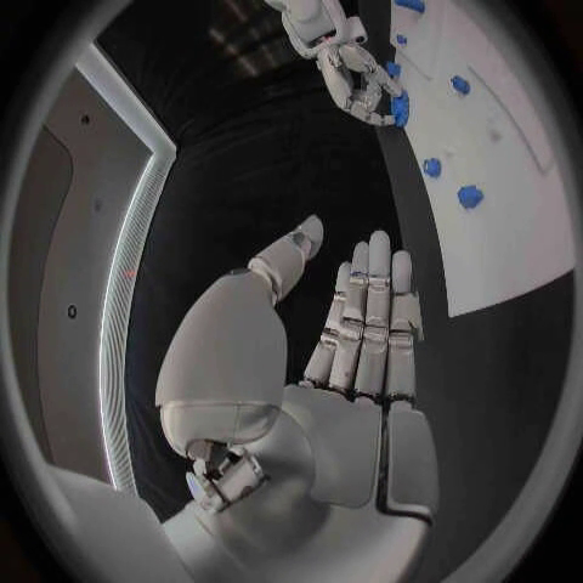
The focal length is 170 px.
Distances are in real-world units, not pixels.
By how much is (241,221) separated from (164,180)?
4.341 feet

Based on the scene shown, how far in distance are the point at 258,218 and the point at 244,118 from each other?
2.954ft

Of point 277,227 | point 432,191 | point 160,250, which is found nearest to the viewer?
point 432,191

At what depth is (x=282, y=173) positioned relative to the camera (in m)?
0.795

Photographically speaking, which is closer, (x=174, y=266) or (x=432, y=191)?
(x=432, y=191)

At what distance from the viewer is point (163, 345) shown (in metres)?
0.875

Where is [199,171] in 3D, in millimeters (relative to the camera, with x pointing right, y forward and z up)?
(-758, 1069, 781)

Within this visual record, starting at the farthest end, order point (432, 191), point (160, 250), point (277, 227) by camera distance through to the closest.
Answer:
point (160, 250), point (277, 227), point (432, 191)

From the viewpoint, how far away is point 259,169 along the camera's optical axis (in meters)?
0.858

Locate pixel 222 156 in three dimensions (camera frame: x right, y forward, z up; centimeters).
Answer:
(-53.0, 100.8, 82.0)

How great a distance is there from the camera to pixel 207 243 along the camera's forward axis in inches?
34.69

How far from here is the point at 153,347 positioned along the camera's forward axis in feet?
2.964

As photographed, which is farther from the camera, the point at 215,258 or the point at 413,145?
the point at 215,258

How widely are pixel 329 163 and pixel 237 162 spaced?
631 millimetres

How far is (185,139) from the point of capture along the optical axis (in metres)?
1.238

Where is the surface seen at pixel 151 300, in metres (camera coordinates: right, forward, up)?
(-1.091, 0.983, -0.050)

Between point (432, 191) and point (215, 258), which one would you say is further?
point (215, 258)

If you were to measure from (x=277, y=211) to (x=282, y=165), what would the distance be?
9.85 inches

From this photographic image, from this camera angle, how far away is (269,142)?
0.876m

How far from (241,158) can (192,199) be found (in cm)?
44.4

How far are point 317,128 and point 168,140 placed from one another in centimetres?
163.5

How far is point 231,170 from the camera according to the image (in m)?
0.937

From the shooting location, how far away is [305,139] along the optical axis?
30.97 inches
